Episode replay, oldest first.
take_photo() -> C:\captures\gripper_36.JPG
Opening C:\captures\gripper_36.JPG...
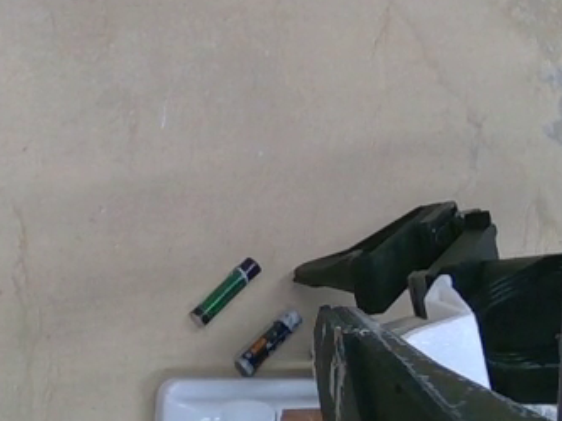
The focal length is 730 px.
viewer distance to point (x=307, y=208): 403 mm
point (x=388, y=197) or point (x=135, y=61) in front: point (x=135, y=61)
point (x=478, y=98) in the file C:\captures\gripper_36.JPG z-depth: 476 mm
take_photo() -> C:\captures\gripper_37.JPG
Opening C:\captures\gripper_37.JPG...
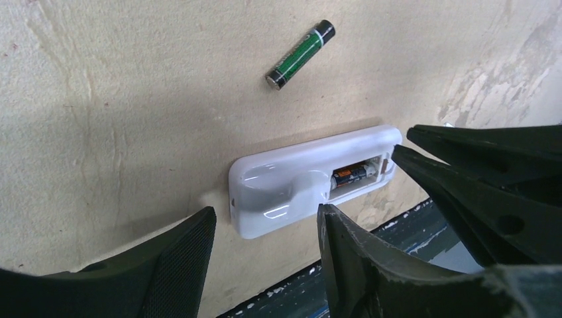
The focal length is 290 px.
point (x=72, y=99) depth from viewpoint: 103 mm
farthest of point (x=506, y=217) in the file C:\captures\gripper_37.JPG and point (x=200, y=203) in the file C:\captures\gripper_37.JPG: point (x=200, y=203) in the file C:\captures\gripper_37.JPG
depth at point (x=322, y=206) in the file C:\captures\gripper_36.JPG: 408 mm
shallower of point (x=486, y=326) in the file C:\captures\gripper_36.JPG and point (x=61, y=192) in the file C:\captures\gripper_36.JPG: point (x=486, y=326) in the file C:\captures\gripper_36.JPG
